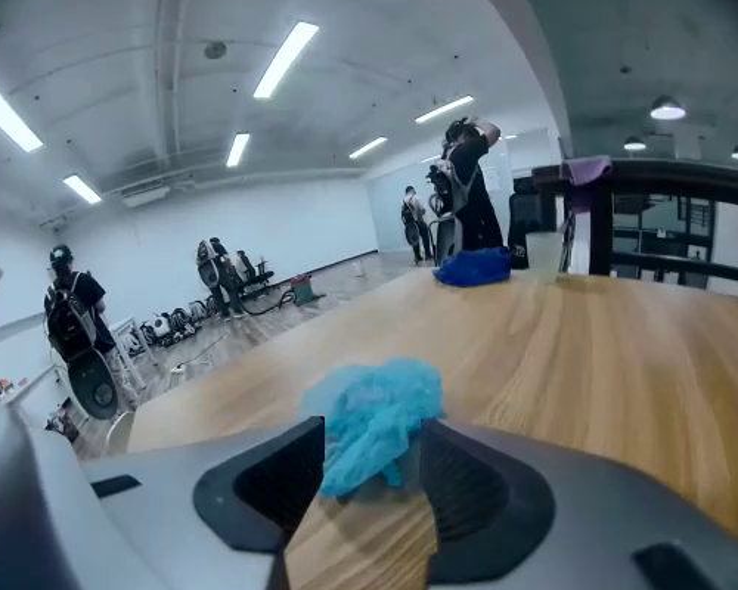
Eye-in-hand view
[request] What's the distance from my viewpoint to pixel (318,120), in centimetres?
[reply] Close to 427.9 cm.
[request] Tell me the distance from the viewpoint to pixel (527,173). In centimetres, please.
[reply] Looks like 378.6 cm.
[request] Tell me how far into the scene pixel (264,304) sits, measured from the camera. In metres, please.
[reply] I'd estimate 4.053 m.
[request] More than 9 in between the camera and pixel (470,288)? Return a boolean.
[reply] True
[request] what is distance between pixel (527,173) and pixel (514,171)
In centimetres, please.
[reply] It's about 28.8 cm.
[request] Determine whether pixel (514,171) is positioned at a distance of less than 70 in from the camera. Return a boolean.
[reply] False
